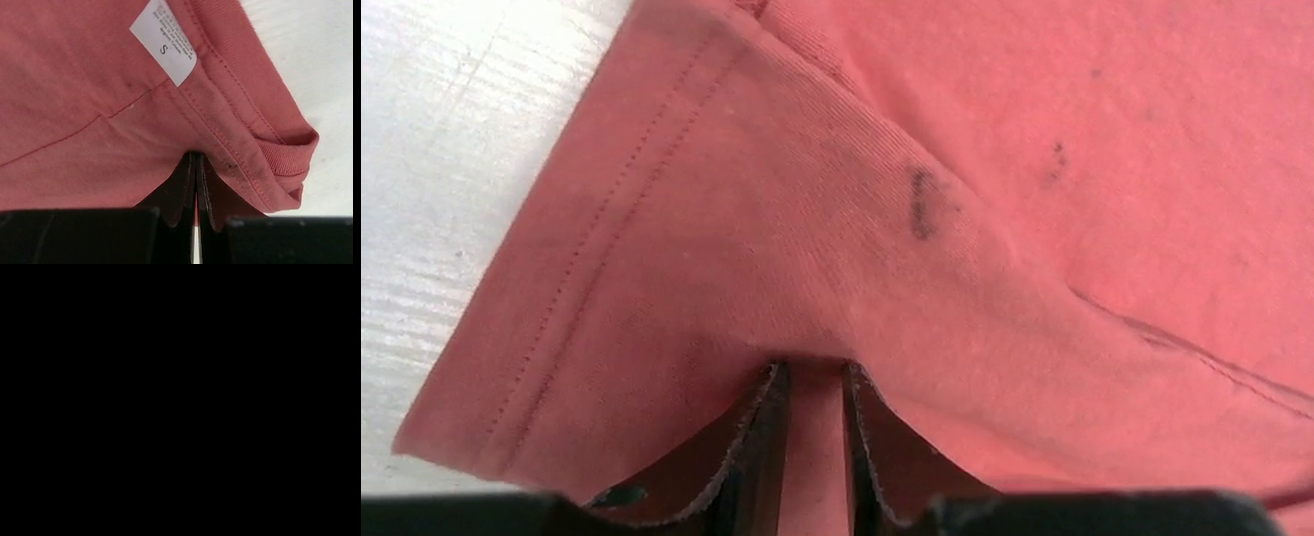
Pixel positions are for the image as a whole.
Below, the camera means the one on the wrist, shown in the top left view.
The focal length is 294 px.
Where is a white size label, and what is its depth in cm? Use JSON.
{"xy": [164, 43], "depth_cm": 11.5}
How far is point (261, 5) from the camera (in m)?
0.12
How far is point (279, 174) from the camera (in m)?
0.16
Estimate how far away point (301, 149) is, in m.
0.15
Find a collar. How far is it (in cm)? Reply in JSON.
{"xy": [252, 113], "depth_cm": 13.9}
